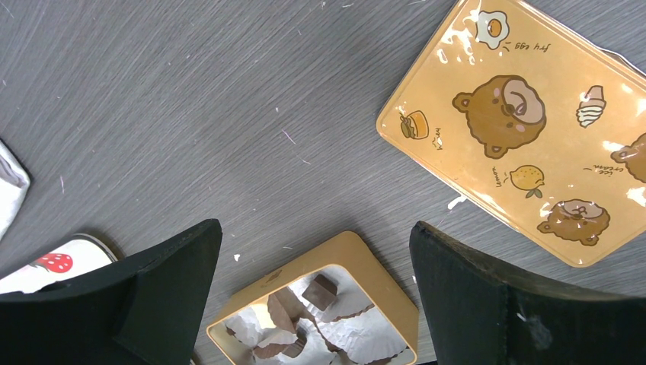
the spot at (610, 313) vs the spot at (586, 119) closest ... The spot at (610, 313).
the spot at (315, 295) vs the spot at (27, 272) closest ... The spot at (315, 295).
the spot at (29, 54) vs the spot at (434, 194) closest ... The spot at (434, 194).
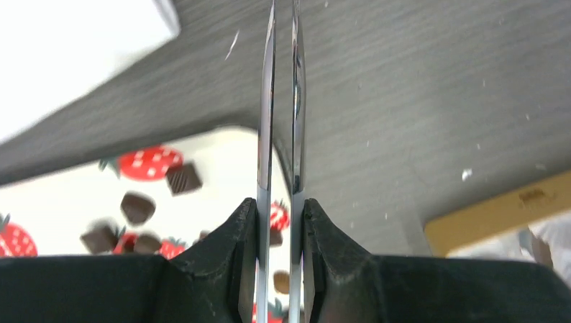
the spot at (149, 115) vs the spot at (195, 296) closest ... The spot at (195, 296).
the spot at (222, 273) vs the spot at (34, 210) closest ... The spot at (222, 273).
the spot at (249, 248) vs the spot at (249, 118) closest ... The spot at (249, 248).
